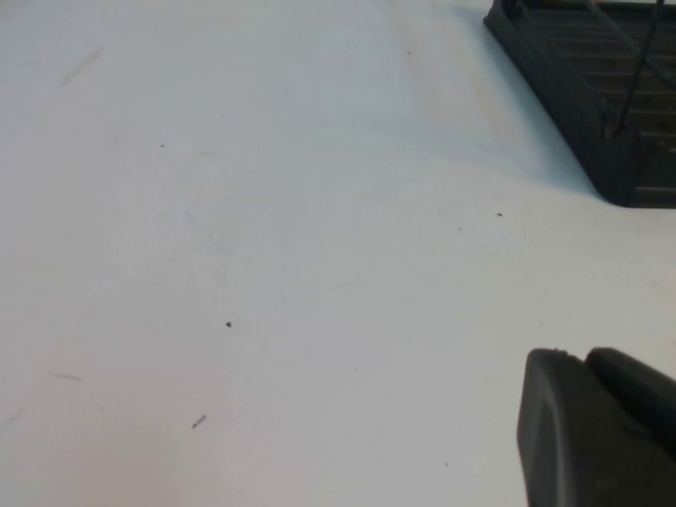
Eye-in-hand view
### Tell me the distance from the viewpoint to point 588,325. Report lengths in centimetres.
Roughly 31.3 cm

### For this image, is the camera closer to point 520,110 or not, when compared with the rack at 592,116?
No

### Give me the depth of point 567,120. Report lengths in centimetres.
Roughly 44.9 cm

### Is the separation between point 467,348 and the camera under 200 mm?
No

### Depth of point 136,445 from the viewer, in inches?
Roughly 10.4 in

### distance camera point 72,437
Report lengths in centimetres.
Roughly 26.9 cm

